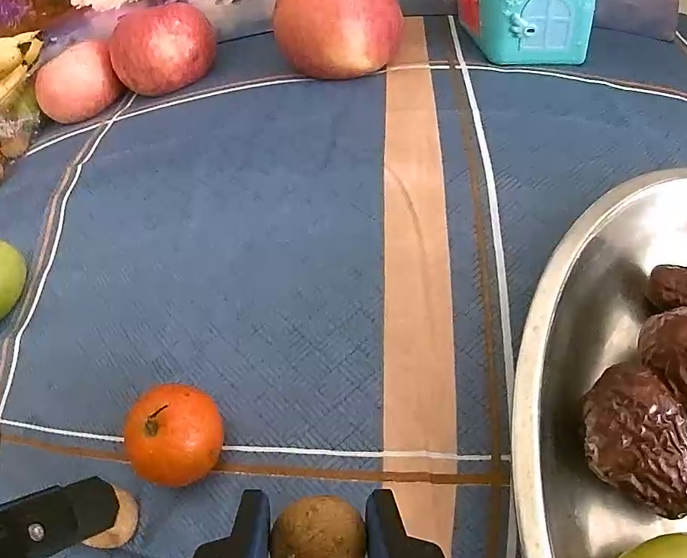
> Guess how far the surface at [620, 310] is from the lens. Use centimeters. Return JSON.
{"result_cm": 15.2}
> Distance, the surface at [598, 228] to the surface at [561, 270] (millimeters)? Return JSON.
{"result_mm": 26}
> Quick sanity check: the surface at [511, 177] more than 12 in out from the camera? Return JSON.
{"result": false}
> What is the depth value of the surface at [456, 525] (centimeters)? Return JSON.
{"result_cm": 12.7}
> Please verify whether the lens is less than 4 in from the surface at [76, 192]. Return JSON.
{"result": false}
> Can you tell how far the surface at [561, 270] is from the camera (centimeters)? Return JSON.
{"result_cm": 13.6}
